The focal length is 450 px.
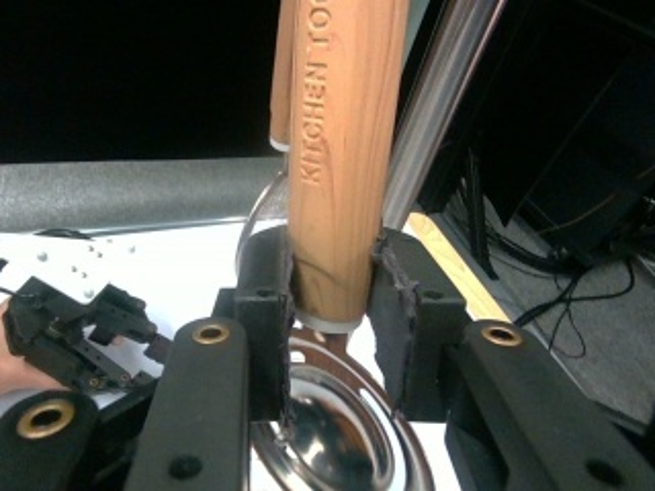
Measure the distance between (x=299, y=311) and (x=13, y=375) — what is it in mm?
303

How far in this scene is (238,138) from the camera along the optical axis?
1425mm

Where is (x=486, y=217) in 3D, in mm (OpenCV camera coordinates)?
(537, -95, 1578)

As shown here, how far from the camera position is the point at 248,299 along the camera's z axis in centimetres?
7.5

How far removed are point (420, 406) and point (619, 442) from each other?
0.03m

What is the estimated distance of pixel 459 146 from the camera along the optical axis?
1.46 m

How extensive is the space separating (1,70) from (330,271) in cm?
125.6

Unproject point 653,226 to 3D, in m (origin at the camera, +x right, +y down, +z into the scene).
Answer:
(1.125, -0.068, 1.647)

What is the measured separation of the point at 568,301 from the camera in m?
1.55

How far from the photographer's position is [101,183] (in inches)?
54.67

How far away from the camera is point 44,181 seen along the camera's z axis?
4.408ft

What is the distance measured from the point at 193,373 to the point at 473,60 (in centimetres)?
13.2

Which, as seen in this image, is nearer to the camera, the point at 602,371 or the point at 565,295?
the point at 602,371

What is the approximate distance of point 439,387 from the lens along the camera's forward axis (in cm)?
8.1

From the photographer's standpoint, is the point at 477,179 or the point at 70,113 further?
the point at 477,179

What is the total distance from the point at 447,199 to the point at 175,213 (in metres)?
0.95

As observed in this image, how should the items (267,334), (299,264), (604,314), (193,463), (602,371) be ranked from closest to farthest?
(193,463), (267,334), (299,264), (602,371), (604,314)

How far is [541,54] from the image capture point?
4.157 feet

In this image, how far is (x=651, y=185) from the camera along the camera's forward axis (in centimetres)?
133.9

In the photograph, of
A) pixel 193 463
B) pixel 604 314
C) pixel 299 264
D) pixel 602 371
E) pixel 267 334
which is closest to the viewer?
pixel 193 463

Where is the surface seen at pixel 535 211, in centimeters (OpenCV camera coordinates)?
(74.0, -12.2, 166.9)

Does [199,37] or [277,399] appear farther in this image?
[199,37]

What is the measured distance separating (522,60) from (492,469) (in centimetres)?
142.0
